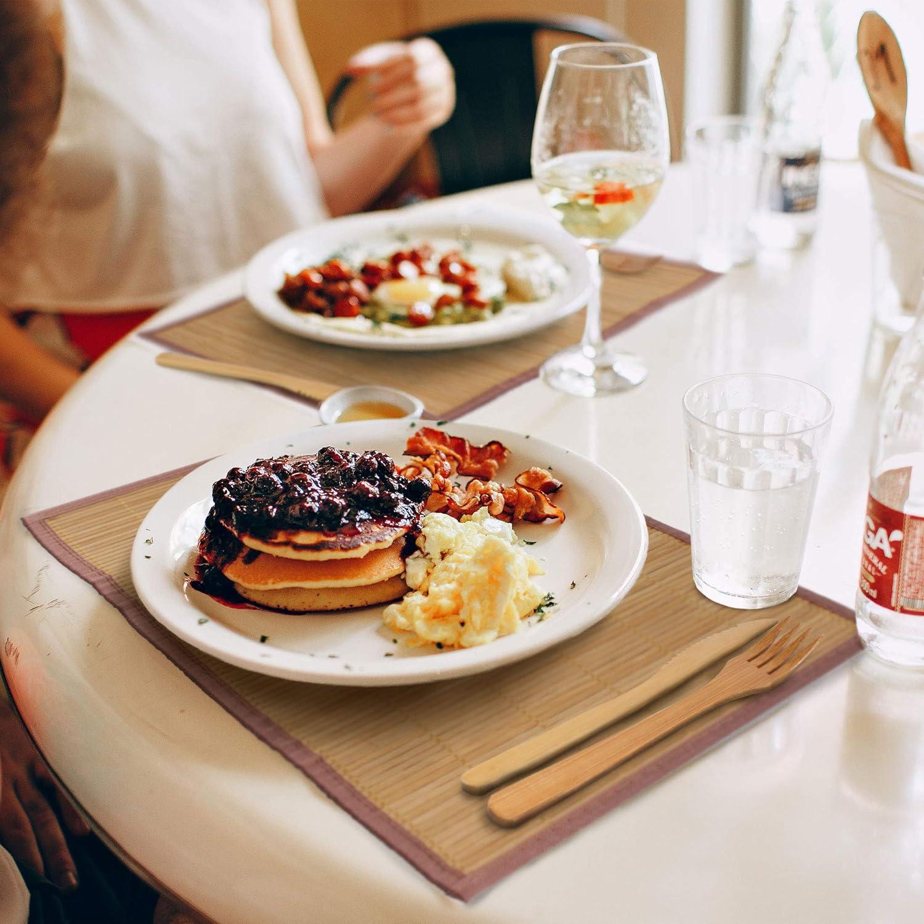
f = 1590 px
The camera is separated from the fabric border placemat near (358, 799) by 716 mm.
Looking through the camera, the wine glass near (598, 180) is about 1071 mm away.
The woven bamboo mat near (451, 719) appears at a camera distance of 762 mm.
